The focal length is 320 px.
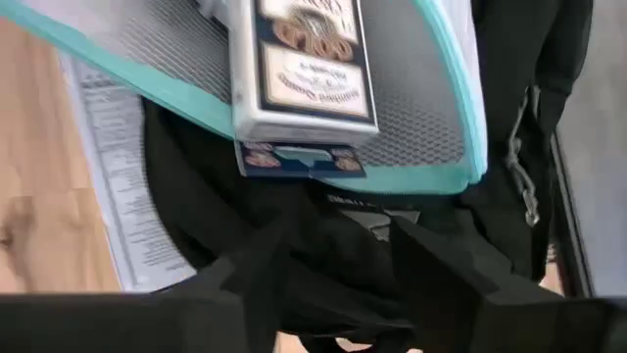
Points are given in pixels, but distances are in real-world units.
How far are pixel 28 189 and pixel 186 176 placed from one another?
0.10m

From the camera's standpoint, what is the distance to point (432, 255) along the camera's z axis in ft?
0.25

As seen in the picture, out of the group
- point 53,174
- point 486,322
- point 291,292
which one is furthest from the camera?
point 53,174

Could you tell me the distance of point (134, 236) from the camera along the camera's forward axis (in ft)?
0.61

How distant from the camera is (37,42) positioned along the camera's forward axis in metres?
0.18

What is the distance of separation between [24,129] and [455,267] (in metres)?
0.22

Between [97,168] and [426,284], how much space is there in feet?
0.61

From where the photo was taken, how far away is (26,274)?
0.548ft

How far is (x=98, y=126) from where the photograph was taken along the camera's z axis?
185 millimetres

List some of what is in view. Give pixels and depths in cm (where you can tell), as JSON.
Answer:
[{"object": "printed box", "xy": [305, 68]}, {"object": "pouch", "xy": [393, 108]}, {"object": "printed paper sheet", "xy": [117, 196], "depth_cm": 18.5}]

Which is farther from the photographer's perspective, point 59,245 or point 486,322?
point 59,245

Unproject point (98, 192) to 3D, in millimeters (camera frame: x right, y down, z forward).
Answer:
(-123, 9, 182)

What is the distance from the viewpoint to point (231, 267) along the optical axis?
2.65 inches

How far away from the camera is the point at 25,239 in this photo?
16.9 centimetres

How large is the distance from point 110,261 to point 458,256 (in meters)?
0.19

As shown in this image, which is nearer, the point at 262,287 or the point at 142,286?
the point at 262,287

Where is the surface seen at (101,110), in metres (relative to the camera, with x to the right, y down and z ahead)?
(-0.124, -0.039, 0.186)

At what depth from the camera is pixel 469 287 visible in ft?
0.20
